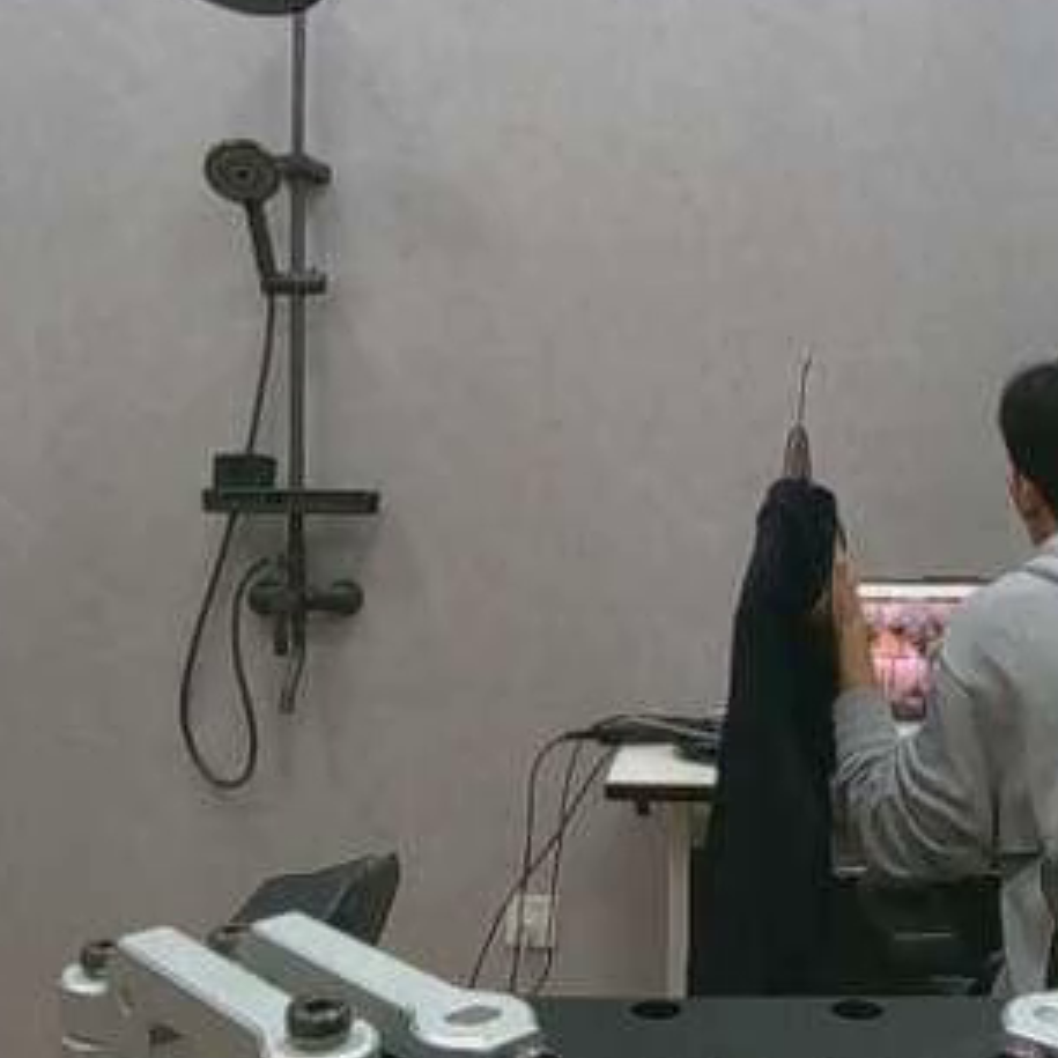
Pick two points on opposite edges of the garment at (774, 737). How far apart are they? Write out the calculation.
Physical size ~ 11.0 cm
Edge pixels: (724, 736), (831, 739)
Apparent size = sqrt((831 - 724)**2 + (739 - 736)**2) = 107 px
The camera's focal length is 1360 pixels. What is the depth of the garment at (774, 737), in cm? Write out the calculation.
Distance from the camera = focal length * physical size / apparent size = 1360 * 11.0 / 107 = 139.8 cm
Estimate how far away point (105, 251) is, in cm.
233.5
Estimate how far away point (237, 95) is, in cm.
230.9
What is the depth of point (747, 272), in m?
2.278
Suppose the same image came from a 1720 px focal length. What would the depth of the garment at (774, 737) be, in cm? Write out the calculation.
Distance from the camera = focal length * physical size / apparent size = 1720 * 11.0 / 107 = 176.8 cm
